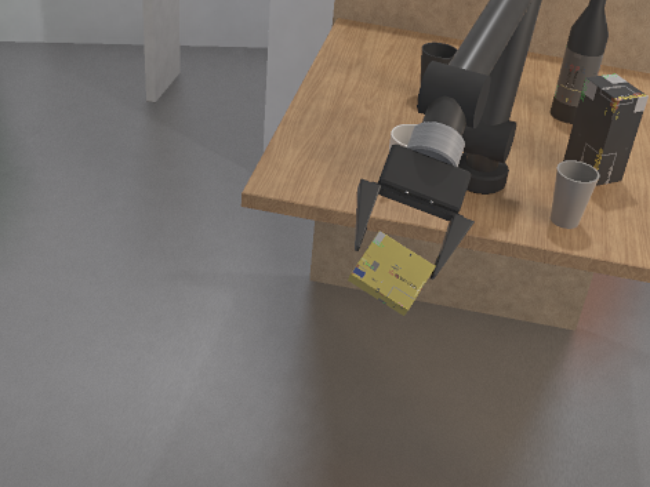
From the camera, how far is the cup seen at (x=572, y=192) (m)?
1.47

Find the depth of the surface at (x=631, y=141). Use m.
1.61

depth from camera for the box seen at (x=391, y=273)
Use m.
1.14

